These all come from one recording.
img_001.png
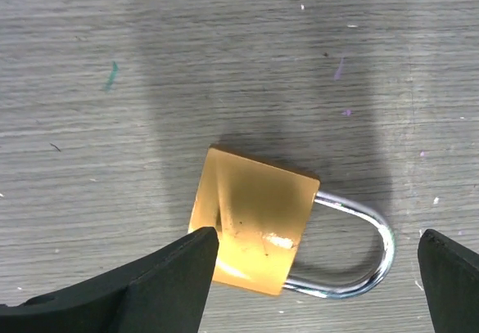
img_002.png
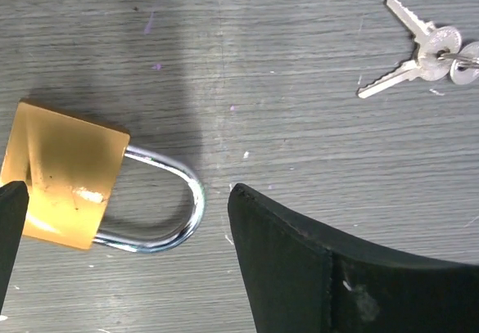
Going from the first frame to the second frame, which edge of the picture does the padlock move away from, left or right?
Right
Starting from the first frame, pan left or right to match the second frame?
Right
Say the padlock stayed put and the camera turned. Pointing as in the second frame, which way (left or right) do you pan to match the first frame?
Left
